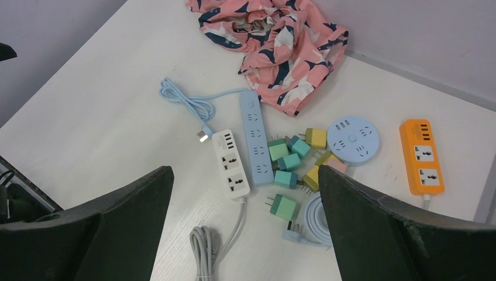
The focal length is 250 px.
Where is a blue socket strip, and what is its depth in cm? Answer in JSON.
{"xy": [262, 174], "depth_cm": 53.6}
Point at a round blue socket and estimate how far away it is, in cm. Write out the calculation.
Location: (352, 132)
Opposite edges: (334, 122), (372, 156)
Apparent size = √((372 - 334)² + (156 - 122)²) = 51 px
True size ≈ 10.5 cm
Depth = focal length × true size / apparent size = 250 × 10.5 / 51 = 51.5 cm
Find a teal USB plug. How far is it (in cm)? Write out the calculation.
Location: (298, 146)
Opposite edges: (285, 136), (307, 153)
Apparent size = √((307 - 285)² + (153 - 136)²) = 28 px
True size ≈ 6.1 cm
Depth = focal length × true size / apparent size = 250 × 6.1 / 28 = 54.5 cm
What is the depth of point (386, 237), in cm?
7.6
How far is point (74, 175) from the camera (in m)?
0.624
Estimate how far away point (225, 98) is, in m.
0.653
